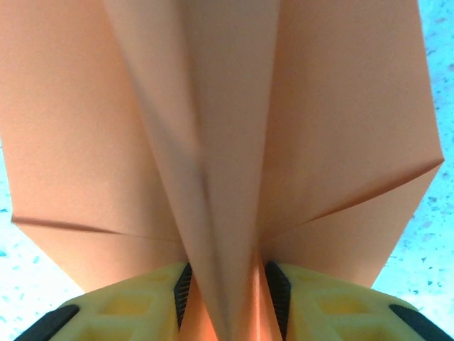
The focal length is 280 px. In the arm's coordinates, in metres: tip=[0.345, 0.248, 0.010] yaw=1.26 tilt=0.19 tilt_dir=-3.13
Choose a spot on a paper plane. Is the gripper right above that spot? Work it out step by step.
Paper plane: at (213, 128)
Where the gripper would land: (232, 276)
Gap right in the image ≈ -0.004 m
Gap up in the image ≈ 0.050 m
Image right, in the arm's axes = (cos(yaw), sin(yaw)) = (cos(1.26), sin(1.26)) = (0.306, 0.952)
Image up, in the arm's axes = (-sin(yaw), cos(yaw)) = (-0.952, 0.306)
Move = gap right · image right + gap up · image up = -0.004 · (0.306, 0.952) + 0.050 · (-0.952, 0.306) = (-0.049, 0.011) m
Goal = tip + move = (0.345, 0.248) + (-0.049, 0.011) = (0.296, 0.259) m
Distance to move = √((-0.049)² + 0.011²) = 0.050 m
Lined up (within 0.02 m)? 0.050 ≥ 0.02, so no
